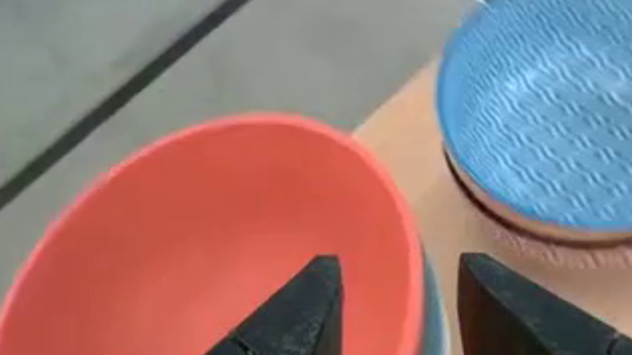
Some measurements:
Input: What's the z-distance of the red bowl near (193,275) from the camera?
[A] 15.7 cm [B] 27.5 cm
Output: [B]
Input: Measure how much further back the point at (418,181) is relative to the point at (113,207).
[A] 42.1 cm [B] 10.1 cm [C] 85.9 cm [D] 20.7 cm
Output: [B]
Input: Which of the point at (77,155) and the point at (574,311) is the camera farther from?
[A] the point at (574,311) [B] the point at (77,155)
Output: [B]
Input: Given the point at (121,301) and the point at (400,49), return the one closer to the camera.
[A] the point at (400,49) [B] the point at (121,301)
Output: [B]
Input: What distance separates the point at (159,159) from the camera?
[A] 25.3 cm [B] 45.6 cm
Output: [A]
